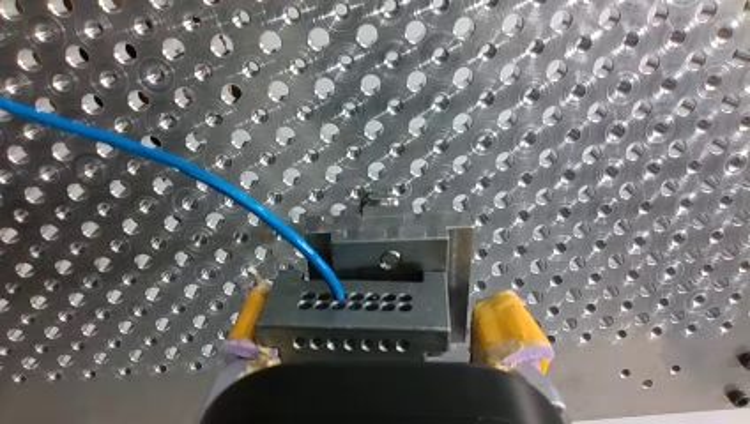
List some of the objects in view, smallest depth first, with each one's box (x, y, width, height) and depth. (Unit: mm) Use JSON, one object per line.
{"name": "gray terminal block", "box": [256, 272, 195, 90], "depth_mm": 119}
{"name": "gray metal bracket", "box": [256, 217, 215, 143], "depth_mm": 127}

